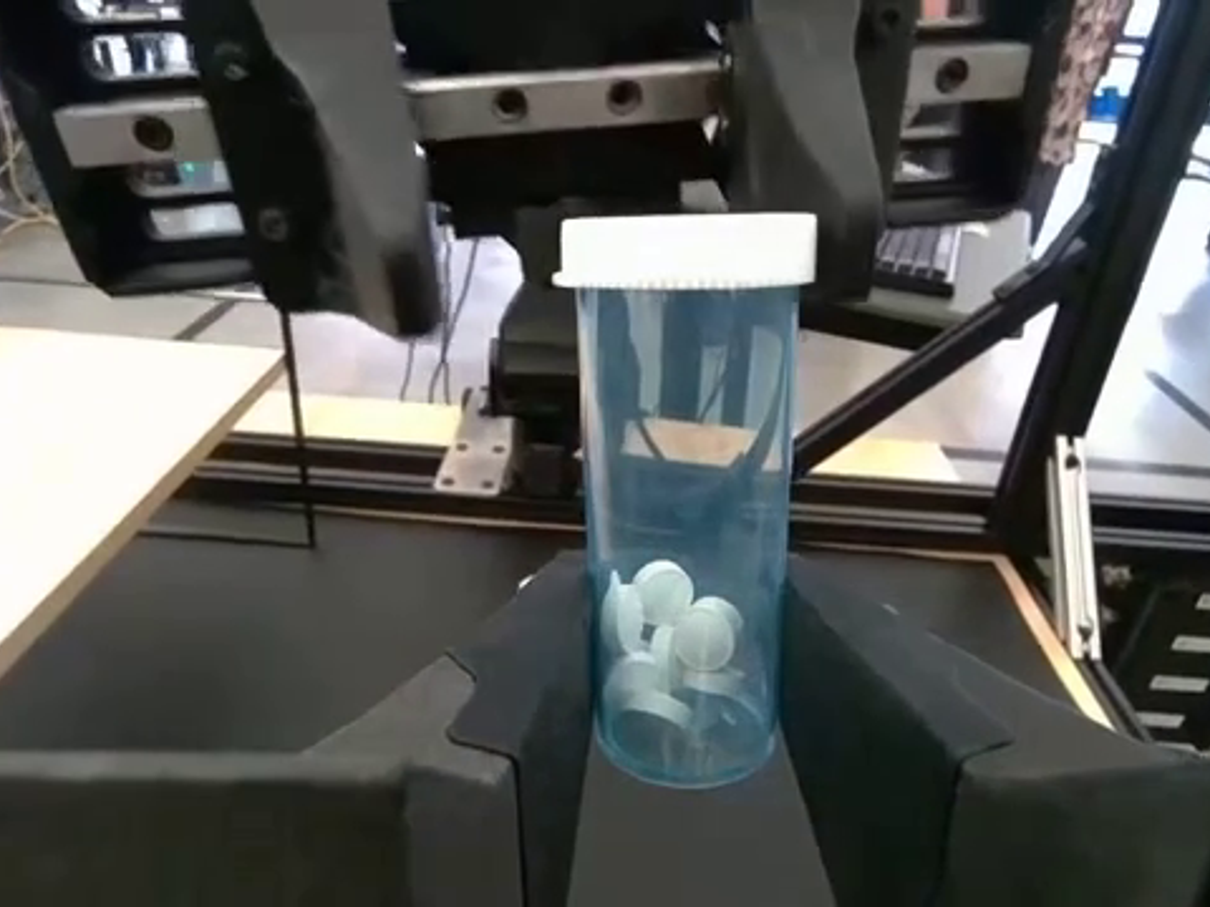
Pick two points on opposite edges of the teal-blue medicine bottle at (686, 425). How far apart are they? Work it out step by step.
Physical size ~ 6.2 cm
Endpoints: (686, 215), (686, 787)
Size in the image = 787 - 215 = 572 px
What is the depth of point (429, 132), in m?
0.144
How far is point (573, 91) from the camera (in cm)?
14.2
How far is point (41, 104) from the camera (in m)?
0.131
